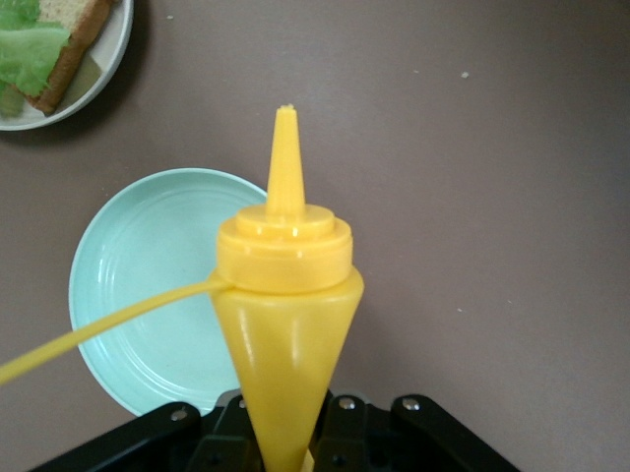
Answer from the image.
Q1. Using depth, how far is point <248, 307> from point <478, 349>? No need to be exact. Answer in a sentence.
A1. It comes to 25cm.

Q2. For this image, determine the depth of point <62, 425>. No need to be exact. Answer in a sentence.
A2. I'd estimate 33cm.

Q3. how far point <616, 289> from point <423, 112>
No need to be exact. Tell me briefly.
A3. Best guess: 19cm.

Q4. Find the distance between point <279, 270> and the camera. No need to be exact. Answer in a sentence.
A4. Its depth is about 10cm.

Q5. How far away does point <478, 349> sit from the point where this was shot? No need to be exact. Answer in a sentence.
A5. I'd estimate 29cm.

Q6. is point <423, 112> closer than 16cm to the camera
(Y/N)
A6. N

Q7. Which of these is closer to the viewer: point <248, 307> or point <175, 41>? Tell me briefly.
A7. Point <248, 307>, it seems.

